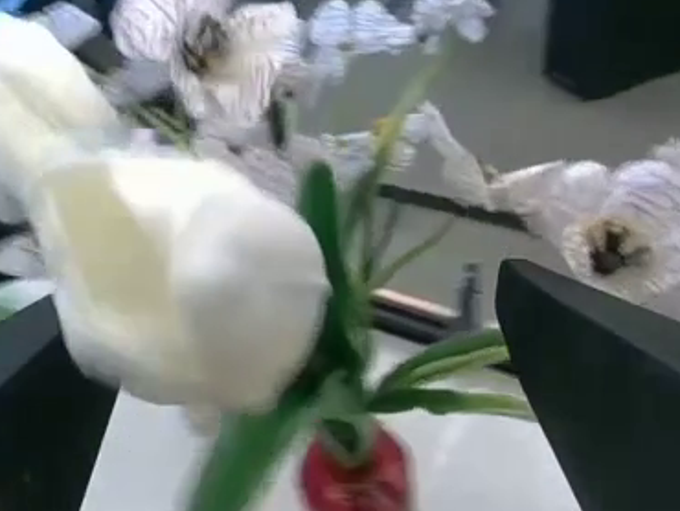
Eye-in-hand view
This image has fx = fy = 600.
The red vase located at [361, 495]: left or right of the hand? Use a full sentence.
Relative to my fingers, the red vase located at [361, 495] is on my right.
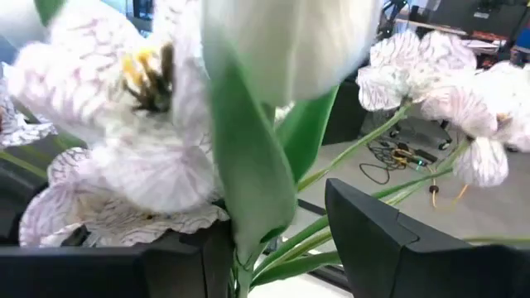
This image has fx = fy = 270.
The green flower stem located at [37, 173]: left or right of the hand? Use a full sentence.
Relative to my fingers, the green flower stem located at [37, 173] is on my left.
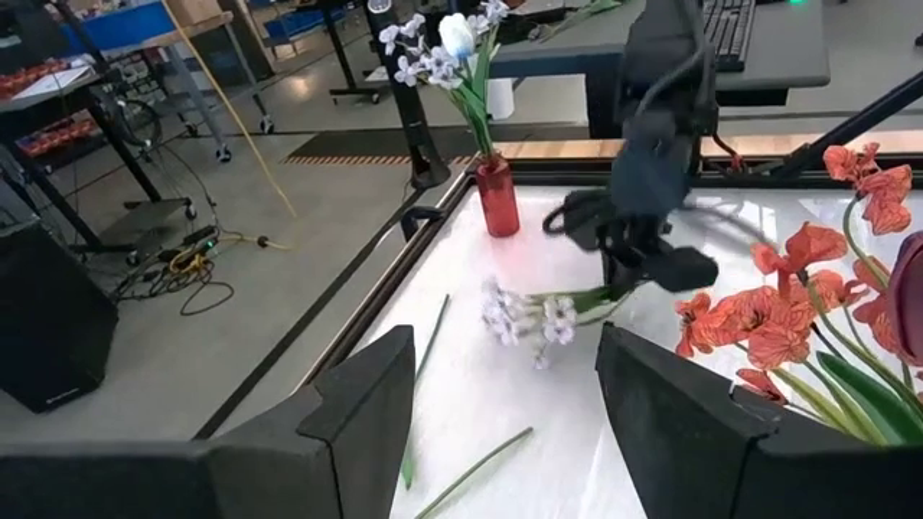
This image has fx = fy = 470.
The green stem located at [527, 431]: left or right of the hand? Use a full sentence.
Relative to my fingers, the green stem located at [527, 431] is on my right.
